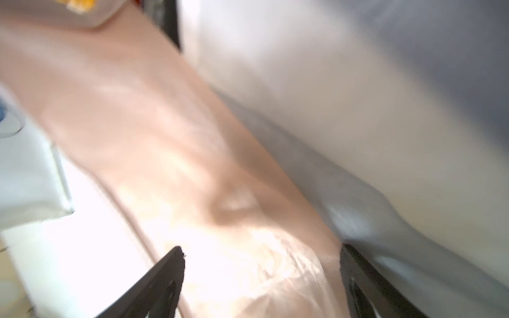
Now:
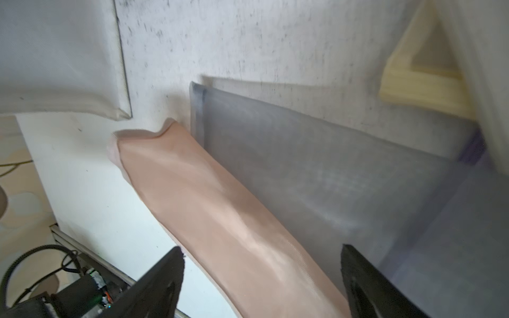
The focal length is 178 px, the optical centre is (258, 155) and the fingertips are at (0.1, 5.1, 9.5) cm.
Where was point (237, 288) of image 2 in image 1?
out of view
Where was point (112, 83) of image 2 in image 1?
[53, 190]
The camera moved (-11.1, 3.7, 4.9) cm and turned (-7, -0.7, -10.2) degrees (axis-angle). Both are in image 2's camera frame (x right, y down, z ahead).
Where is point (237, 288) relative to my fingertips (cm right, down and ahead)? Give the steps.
Match in image 1: out of view, so can't triangulate
Estimated depth ≈ 15.5 cm
Right of the camera ≈ -1.8 cm
Down from the camera ≈ 10.8 cm
Offset = (right, down, depth) - fingertips = (-1.8, 10.8, 15.5) - (0.1, 5.1, 9.5) = (-1.9, 5.7, 6.0) cm
Between the fingers? no
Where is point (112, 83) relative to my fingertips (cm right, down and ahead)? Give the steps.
Match in image 1: (53, 190)
Lens distortion: small
With the camera's turn undone = (53, 190) rotated by (7, 0.7, 10.2) degrees = (58, 132)
Disparity in x = 58 - 112 = -54 px
Pixels from centre = 58 - 258 = -200 px
Depth = (focal length * move right - pixels from centre * move ahead) / disparity = (178 * (-11.1) - (-200) * 4.9) / (-54) = (-1975.8 - (-980)) / (-54) = -995.8 / (-54) = 18.4 cm
Right of the camera ≈ -15.1 cm
Down from the camera ≈ -7.0 cm
Offset = (right, down, depth) - fingertips = (-15.1, -7.0, 18.4) - (0.1, 5.1, 9.5) = (-15.2, -12.1, 8.9) cm
Between the fingers? no
